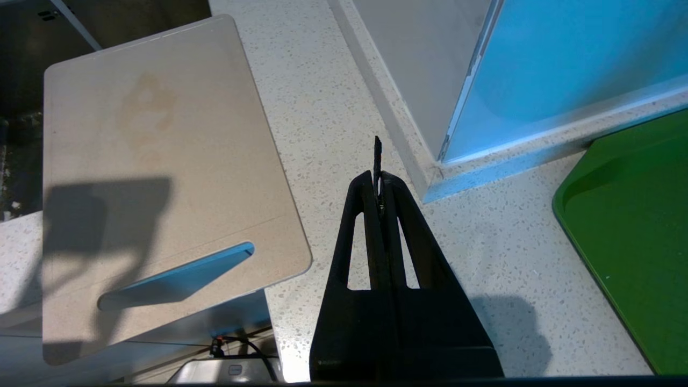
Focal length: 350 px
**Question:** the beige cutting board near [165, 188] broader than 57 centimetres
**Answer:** No.

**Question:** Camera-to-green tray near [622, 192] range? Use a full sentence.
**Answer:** Measured from the camera, the green tray near [622, 192] is 34.0 centimetres away.

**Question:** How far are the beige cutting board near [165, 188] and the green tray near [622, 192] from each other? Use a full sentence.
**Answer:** The beige cutting board near [165, 188] and the green tray near [622, 192] are 46.5 centimetres apart.

